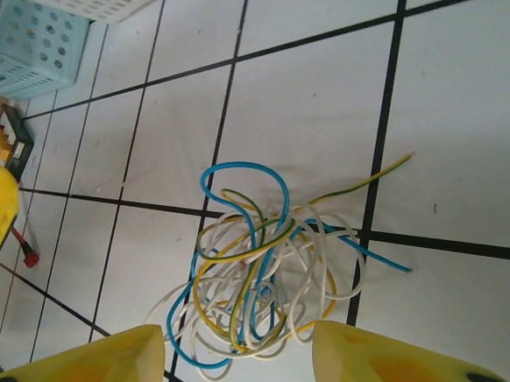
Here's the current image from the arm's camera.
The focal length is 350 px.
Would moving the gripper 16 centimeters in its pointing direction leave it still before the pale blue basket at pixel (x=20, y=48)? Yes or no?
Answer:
yes
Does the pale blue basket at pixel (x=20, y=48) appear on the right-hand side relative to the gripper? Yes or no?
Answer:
no
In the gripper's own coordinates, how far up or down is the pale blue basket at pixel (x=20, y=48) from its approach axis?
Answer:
up 6.8 centimeters
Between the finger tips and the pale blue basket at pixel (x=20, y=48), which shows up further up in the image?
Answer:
the pale blue basket at pixel (x=20, y=48)
